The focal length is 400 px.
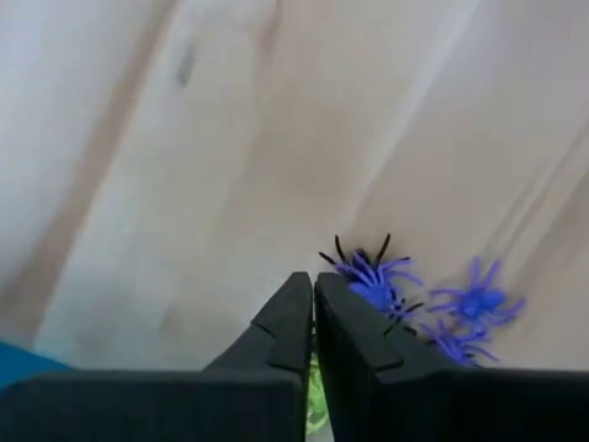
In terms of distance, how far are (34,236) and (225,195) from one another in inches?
3.04

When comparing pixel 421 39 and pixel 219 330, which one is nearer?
pixel 421 39

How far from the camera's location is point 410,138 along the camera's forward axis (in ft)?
0.45

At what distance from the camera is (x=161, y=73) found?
0.14 m

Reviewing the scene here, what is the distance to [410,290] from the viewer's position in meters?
0.15

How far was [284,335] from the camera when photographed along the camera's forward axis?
6.9 centimetres

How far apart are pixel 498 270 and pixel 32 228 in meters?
0.18

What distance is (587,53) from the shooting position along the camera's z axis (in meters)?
0.13

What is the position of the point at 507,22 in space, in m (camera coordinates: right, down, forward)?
(0.068, -0.064, 0.130)

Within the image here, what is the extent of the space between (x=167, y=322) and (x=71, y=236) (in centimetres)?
5.0

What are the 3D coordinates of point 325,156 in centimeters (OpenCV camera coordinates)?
(1.1, -2.3, 14.0)

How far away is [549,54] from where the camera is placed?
0.432ft

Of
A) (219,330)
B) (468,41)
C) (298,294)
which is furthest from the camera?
(219,330)

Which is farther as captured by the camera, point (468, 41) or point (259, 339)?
point (468, 41)

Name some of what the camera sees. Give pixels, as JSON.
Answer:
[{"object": "lime green trinket", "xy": [312, 399]}]

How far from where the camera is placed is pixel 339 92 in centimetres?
13.6

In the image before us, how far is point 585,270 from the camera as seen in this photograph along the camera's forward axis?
5.71 inches

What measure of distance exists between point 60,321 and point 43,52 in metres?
0.10
